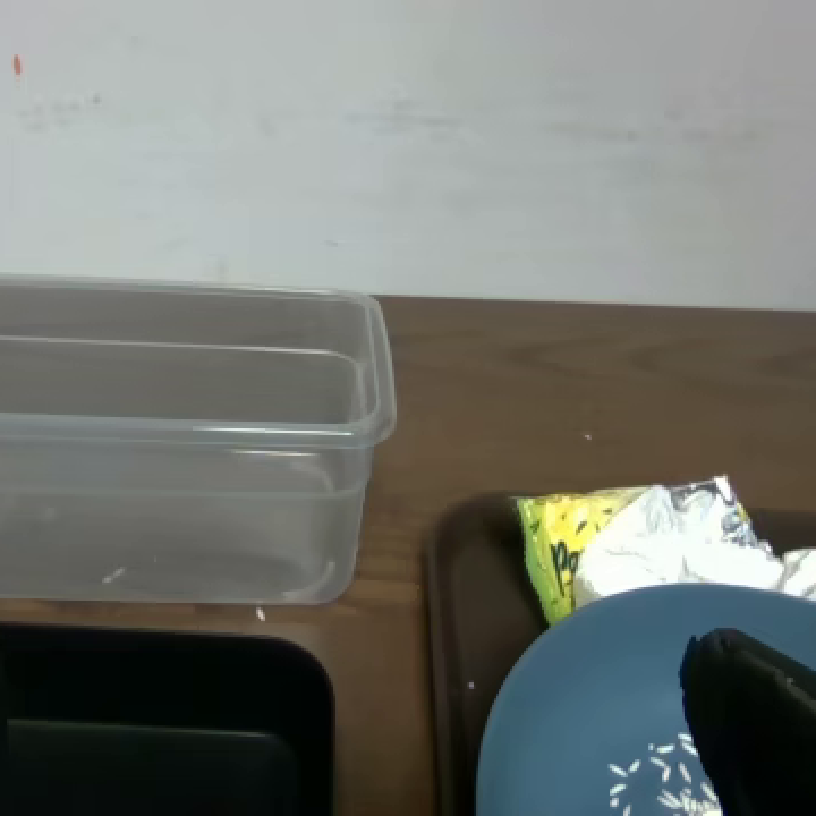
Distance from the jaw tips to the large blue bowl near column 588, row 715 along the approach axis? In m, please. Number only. 0.113
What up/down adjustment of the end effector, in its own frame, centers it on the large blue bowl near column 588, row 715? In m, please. down by 0.137
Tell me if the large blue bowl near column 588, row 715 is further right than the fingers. Yes
